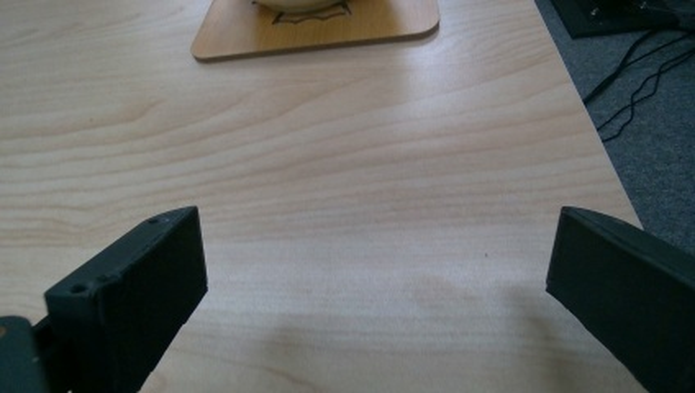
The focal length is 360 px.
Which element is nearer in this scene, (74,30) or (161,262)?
(161,262)

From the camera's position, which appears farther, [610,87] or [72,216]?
[610,87]

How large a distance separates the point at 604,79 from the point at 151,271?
4.240 ft

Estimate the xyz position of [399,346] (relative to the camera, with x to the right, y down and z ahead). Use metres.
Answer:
(0.015, 0.044, 0.105)

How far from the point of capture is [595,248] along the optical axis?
7.4cm

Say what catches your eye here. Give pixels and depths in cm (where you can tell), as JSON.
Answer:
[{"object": "square brown wooden coaster", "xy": [246, 30], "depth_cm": 20.6}, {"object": "cream ceramic bowl", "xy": [297, 4]}]

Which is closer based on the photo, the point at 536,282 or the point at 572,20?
the point at 536,282

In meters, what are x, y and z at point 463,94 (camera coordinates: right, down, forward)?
(0.051, -0.045, 0.156)

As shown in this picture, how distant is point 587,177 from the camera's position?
0.410 ft

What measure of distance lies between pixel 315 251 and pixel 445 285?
45 millimetres

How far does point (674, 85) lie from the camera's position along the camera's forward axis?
3.206ft

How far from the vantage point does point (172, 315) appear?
7.6 cm

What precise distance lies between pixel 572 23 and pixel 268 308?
1.420 m

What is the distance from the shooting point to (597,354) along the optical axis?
0.096 m

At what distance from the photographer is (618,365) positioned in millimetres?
94

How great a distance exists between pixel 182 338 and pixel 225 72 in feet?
0.451

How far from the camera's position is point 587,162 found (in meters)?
0.128

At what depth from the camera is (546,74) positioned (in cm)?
15.5
